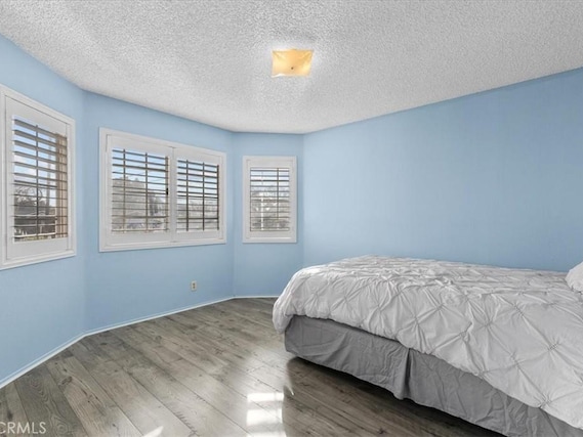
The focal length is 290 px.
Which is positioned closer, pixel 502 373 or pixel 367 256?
pixel 502 373

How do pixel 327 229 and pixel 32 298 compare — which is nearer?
pixel 32 298

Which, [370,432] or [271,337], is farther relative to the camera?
[271,337]

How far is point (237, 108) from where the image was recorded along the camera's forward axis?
3.34m

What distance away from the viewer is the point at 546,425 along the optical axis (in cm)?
138

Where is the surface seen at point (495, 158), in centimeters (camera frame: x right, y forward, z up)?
(195, 278, 58)

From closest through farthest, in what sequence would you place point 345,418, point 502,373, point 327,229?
1. point 502,373
2. point 345,418
3. point 327,229

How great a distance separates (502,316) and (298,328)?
1430 mm

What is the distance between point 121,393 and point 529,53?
12.4 ft

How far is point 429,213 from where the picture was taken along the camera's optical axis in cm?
321

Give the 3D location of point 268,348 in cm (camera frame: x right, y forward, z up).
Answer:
(-20, 265, -117)

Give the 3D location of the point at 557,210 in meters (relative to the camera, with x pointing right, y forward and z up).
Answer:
(2.28, 2.48, 0.07)

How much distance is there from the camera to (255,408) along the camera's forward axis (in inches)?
71.2

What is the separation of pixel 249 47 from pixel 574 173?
2812 mm

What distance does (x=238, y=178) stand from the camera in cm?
429

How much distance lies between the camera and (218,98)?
10.0 feet

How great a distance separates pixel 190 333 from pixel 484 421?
251 centimetres

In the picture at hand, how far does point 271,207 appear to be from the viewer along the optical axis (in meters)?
4.34

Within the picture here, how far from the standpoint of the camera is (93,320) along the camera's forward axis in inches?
119

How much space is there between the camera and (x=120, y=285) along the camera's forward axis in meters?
3.20

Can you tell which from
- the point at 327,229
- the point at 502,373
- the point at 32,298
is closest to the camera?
the point at 502,373

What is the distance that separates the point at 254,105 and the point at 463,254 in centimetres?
271

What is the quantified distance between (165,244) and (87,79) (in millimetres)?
1820
